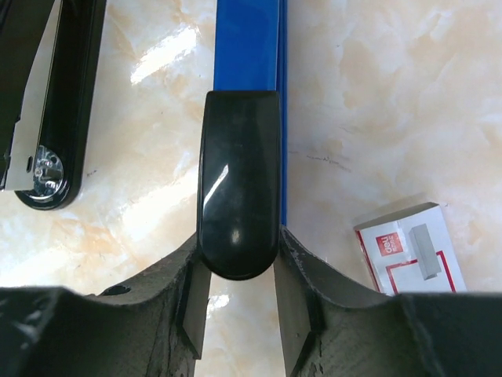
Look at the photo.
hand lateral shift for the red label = 7.0 cm right.
